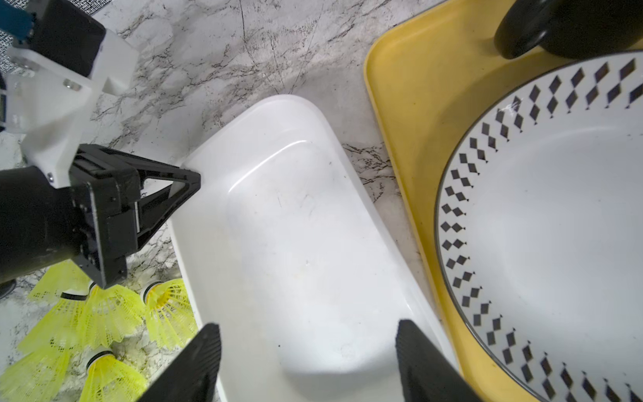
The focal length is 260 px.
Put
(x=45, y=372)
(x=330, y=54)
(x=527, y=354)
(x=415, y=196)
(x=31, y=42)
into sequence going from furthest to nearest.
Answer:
(x=45, y=372)
(x=330, y=54)
(x=415, y=196)
(x=527, y=354)
(x=31, y=42)

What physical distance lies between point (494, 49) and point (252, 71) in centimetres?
24.0

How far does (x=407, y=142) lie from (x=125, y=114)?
0.379m

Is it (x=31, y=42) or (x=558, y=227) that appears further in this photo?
(x=558, y=227)

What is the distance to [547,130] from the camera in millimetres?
201

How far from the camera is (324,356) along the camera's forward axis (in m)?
0.232

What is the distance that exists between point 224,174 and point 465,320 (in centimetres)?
22.5

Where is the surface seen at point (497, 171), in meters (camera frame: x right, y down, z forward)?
(0.133, -0.021, 0.206)

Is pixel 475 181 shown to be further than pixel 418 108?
No

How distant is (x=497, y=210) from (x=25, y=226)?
296mm

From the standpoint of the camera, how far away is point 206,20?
32.8 cm

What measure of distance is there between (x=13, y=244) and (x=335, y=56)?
277 mm

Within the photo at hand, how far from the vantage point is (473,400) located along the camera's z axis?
6.5 cm

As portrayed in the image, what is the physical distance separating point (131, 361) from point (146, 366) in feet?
0.084

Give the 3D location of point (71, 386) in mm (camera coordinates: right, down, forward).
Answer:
(-330, 228, 329)

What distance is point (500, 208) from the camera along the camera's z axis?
206 millimetres

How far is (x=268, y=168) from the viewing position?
26.4cm

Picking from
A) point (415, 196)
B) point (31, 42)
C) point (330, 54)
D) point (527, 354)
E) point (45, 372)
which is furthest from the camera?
point (45, 372)

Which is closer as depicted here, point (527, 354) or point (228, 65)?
point (527, 354)

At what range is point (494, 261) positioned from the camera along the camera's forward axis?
20.0 centimetres

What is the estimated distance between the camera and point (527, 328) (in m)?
0.185

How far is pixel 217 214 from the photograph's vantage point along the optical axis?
25.6 centimetres

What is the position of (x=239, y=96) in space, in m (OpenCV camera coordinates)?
(-0.098, -0.115, 0.298)
